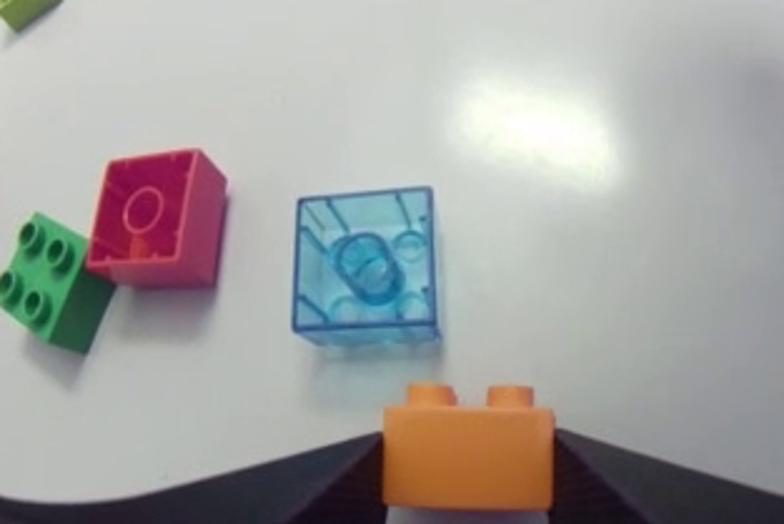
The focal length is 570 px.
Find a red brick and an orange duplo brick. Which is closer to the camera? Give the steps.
Red brick: pixel (159, 221), depth ≈ 13.0 cm
Orange duplo brick: pixel (467, 437), depth ≈ 10.0 cm
Compare the depths: 10.0 < 13.0
Closer: orange duplo brick
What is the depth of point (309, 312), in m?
0.120
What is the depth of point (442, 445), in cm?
9.9
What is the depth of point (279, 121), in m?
0.159
